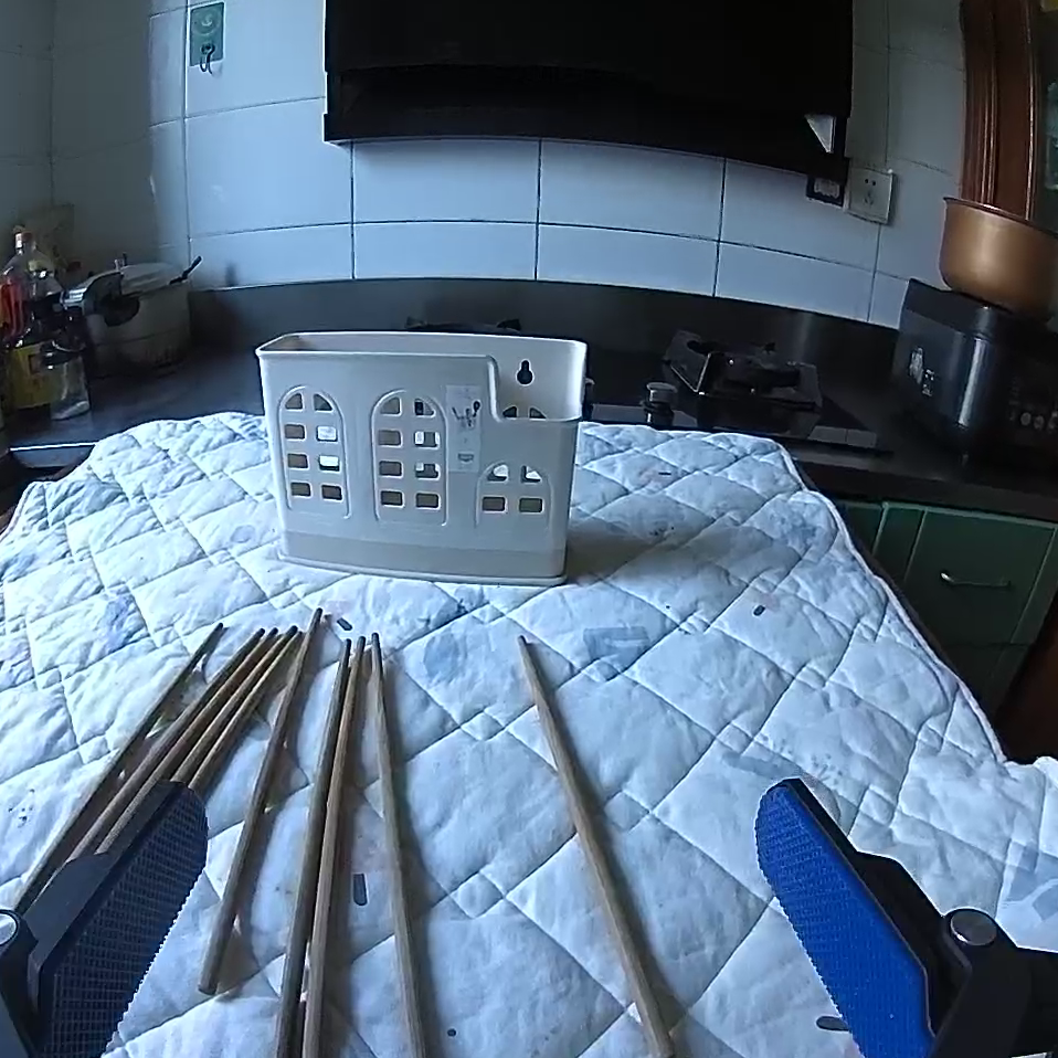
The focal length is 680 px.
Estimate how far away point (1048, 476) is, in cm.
75.8
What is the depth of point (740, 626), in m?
0.39
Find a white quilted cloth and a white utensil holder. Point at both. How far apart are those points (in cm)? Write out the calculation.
White quilted cloth: at (726, 649), depth: about 37.2 cm
White utensil holder: at (424, 455), depth: about 39.2 cm
Offset in the image plane: about 20.7 cm
Depth offset = 39.2 - 37.2 = 2.0 cm
Straight-line distance = sqrt(offset in the image plane^2 + depth offset^2) = sqrt(20.7^2 + 2.0^2) = 20.8 cm
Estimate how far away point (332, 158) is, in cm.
101.4
